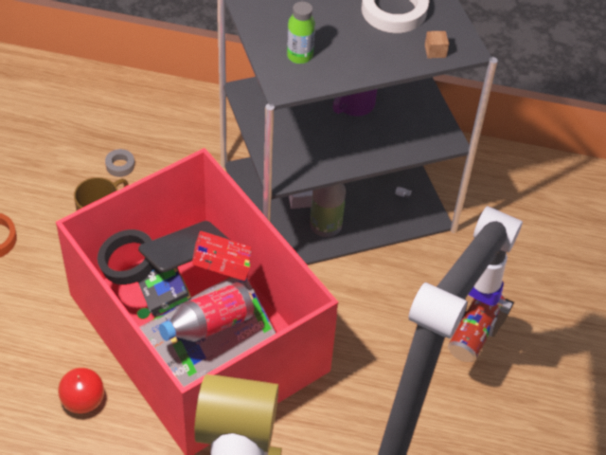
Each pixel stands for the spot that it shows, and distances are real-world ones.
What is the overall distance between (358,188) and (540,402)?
560 millimetres

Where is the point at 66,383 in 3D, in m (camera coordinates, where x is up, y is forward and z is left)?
(-0.262, 2.015, 0.397)

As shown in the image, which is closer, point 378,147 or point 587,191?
point 378,147

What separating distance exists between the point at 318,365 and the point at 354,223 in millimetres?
352

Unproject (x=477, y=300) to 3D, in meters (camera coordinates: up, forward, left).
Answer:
(-0.125, 2.073, -0.302)

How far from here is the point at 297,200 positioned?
91.25 inches

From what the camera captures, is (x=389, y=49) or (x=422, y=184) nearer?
(x=389, y=49)

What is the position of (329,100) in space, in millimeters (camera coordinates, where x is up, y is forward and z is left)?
(234, 2207, -50)

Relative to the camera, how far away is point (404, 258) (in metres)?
2.287

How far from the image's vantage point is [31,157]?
2.399 meters

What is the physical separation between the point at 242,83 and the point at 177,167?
21.9 cm

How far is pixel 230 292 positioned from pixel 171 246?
0.149 m

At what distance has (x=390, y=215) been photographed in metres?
2.336

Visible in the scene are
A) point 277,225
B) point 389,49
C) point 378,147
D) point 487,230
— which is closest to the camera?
point 487,230

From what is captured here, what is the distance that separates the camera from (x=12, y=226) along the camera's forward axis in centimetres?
226.4

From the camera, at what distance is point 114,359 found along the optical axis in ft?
6.970

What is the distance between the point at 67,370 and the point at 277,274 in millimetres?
406

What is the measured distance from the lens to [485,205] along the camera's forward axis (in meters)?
2.375

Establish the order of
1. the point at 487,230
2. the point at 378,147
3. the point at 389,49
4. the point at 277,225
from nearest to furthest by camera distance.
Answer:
the point at 487,230 < the point at 389,49 < the point at 378,147 < the point at 277,225

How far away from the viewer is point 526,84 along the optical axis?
3.453 meters

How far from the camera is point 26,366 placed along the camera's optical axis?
83.03 inches

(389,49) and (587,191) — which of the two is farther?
(587,191)

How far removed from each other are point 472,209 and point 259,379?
0.630 metres
